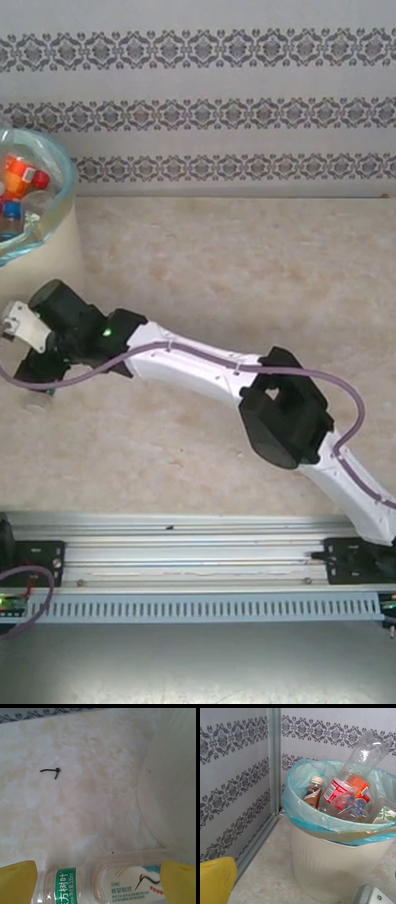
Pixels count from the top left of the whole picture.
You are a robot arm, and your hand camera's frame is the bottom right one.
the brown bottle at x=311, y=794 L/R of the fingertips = left
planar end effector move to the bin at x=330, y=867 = 0.03 metres to the right; 0.18 metres down
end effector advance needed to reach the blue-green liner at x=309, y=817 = 0.16 metres
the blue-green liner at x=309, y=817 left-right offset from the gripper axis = 0.01 metres to the left
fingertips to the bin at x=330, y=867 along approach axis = 0.17 metres
